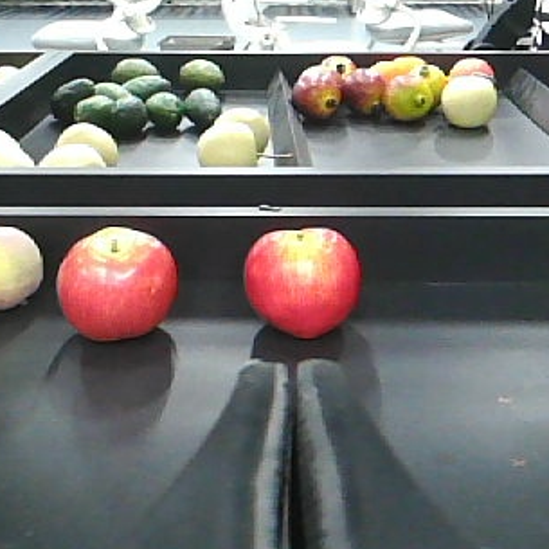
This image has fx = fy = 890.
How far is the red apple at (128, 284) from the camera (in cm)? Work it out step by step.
Real size: about 9.7 cm
Edge pixels: (56, 284), (177, 284)
Size in the image = 177 - 56 = 121 px
Distance from the camera = focal length * real size / size in the image = 890 * 9.7 / 121 = 71.3 cm
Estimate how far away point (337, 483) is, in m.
0.085
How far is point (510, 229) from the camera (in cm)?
84.0
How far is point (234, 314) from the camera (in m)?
0.801
